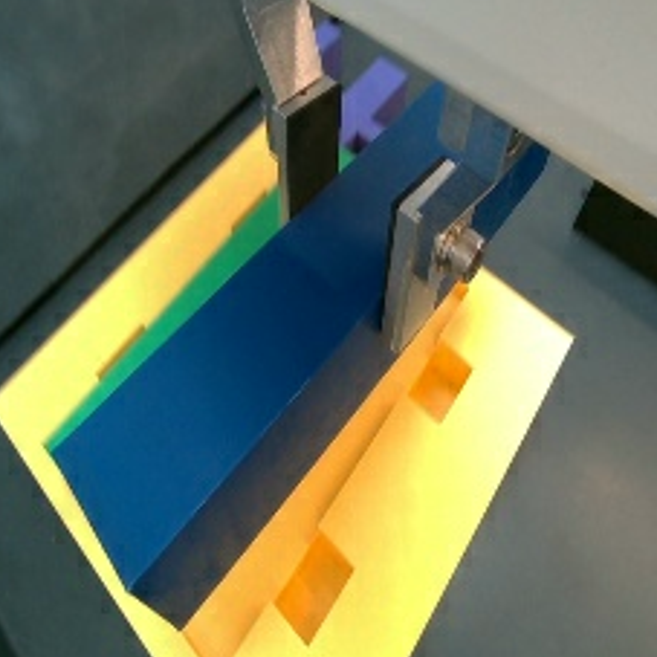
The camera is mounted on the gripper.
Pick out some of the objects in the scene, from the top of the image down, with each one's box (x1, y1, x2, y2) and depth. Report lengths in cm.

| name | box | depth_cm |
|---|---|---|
| purple block | [315, 20, 342, 81] | 39.9 |
| purple block | [342, 58, 408, 153] | 36.6 |
| green block | [46, 191, 281, 452] | 25.3 |

